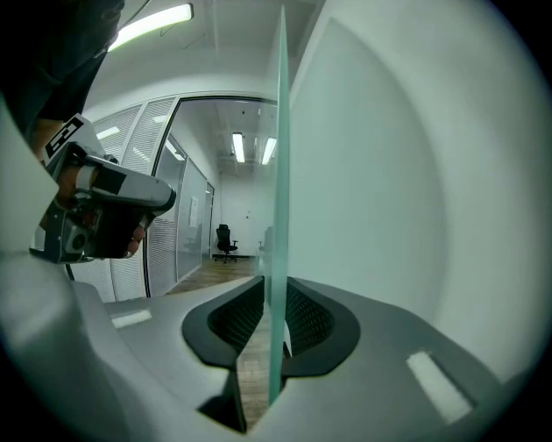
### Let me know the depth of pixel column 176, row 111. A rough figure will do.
Approx. 0.83 meters.

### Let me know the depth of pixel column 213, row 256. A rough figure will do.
Approx. 3.74 meters.

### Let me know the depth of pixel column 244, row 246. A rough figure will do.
Approx. 4.07 meters.

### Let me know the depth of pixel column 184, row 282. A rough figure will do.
Approx. 1.88 meters.

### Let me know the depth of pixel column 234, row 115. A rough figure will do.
Approx. 2.49 meters.

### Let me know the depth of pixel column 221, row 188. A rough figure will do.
Approx. 4.03 meters.

